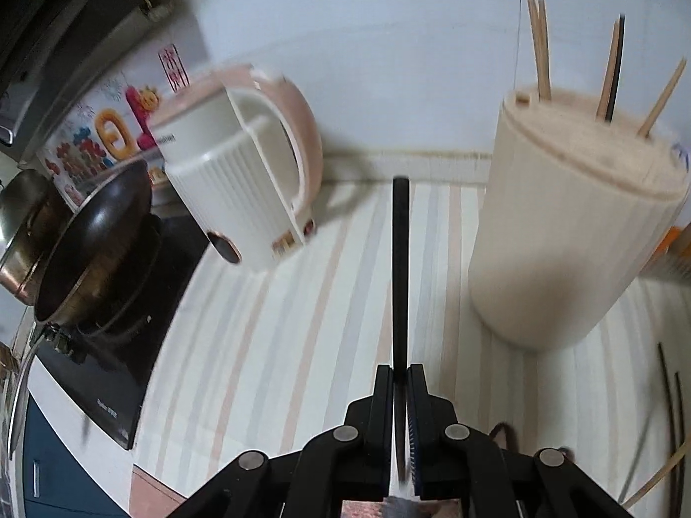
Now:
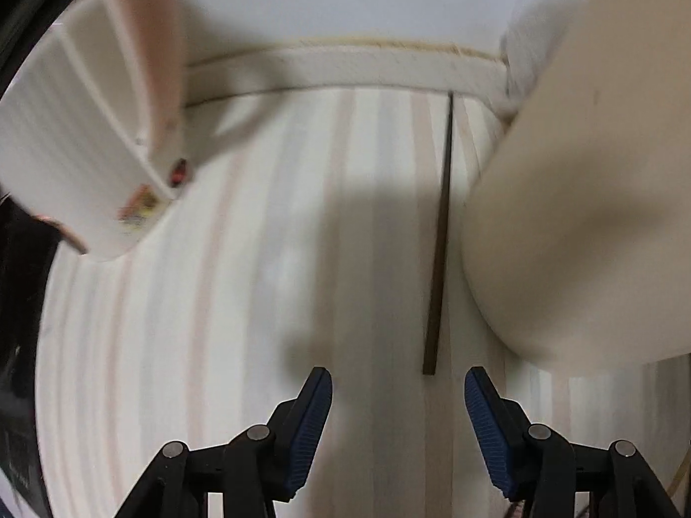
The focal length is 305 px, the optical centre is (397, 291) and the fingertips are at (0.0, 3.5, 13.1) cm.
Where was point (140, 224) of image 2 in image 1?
[281, 253]
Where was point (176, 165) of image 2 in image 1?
[307, 223]
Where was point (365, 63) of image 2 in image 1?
[420, 167]
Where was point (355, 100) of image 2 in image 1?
[415, 191]
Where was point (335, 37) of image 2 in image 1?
[401, 149]
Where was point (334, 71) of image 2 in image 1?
[402, 172]
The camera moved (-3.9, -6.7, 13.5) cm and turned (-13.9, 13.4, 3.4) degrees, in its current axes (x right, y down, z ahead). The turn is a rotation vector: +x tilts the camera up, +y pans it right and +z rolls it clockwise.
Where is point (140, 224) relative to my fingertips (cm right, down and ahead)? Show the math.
Same point in image 1: (281, 253)
Lens distortion: too large to triangulate
Depth ≈ 15.2 cm
Right of the camera ≈ -18.0 cm
Down from the camera ≈ -4.6 cm
Offset = (right, down, depth) − fingertips = (-18.0, -4.6, 15.2) − (0.0, 3.5, 13.1) = (-18.0, -8.1, 2.1) cm
Between the fingers? no
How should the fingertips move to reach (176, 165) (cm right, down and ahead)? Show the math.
Same point in image 1: (307, 223)
Lens distortion: too large to triangulate
Depth ≈ 15.8 cm
Right of the camera ≈ -15.4 cm
Down from the camera ≈ -8.8 cm
Offset = (right, down, depth) − fingertips = (-15.4, -8.8, 15.8) − (0.0, 3.5, 13.1) = (-15.4, -12.3, 2.7) cm
Between the fingers? no
